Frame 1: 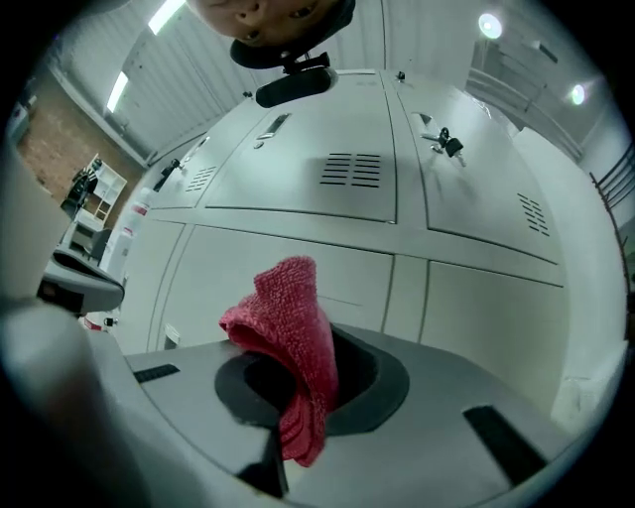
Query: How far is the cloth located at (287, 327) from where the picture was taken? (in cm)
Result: About 5.6cm
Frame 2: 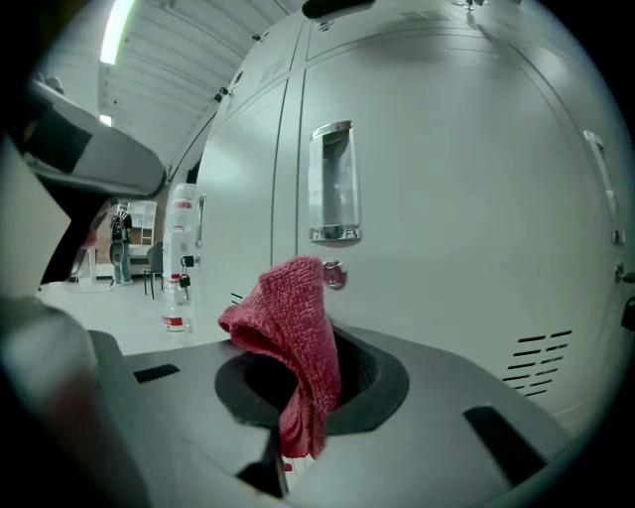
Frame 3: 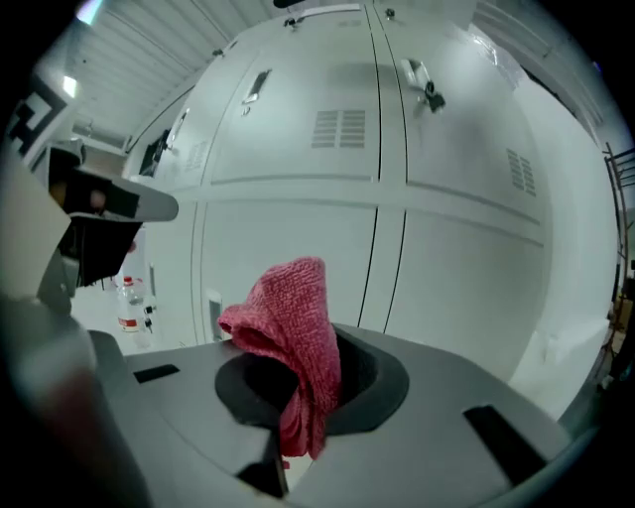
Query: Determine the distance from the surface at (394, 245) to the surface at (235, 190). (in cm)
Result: About 21.4cm
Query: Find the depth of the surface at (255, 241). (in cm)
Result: About 18.2cm
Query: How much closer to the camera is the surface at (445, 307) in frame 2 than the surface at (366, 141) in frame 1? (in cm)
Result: 11.2cm
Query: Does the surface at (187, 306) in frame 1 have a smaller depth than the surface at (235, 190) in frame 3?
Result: Yes
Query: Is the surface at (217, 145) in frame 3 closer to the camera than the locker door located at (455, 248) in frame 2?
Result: No
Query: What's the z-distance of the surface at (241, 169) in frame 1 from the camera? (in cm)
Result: About 21.4cm
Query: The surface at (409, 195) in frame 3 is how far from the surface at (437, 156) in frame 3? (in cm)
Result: About 6.4cm
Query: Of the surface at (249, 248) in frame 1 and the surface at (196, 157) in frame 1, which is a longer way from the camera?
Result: The surface at (196, 157) in frame 1
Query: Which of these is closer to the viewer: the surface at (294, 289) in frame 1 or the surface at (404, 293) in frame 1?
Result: The surface at (294, 289) in frame 1
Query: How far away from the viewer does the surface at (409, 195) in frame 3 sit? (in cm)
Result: About 13.6cm
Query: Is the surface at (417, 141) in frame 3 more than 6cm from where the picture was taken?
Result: Yes
